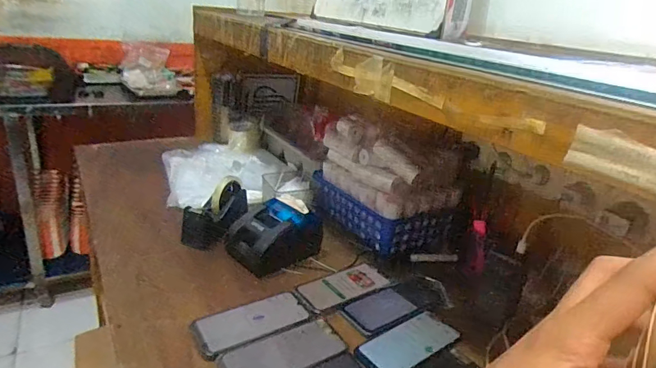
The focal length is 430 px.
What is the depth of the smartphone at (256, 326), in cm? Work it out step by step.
Edge pixels: (198, 342), (298, 300)
True size parallel to the image plane ≈ 16.6 cm
Apparent size = √((298 - 198)² + (342 - 300)²) = 108 px
Distance from the camera = focal length × true size / apparent size = 430 × 16.6 / 108 = 66.1 cm
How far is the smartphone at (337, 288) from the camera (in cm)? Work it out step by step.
Edge pixels: (303, 301), (380, 273)
True size parallel to the image plane ≈ 14.3 cm
Apparent size = √((380 - 303)² + (301 - 273)²) = 82 px
Distance from the camera = focal length × true size / apparent size = 430 × 14.3 / 82 = 75.0 cm
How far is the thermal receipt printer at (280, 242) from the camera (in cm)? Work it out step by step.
Edge pixels: (229, 255), (318, 216)
True size parallel to the image plane ≈ 18.6 cm
Apparent size = √((318 - 229)² + (255 - 216)²) = 97 px
Distance from the camera = focal length × true size / apparent size = 430 × 18.6 / 97 = 82.5 cm
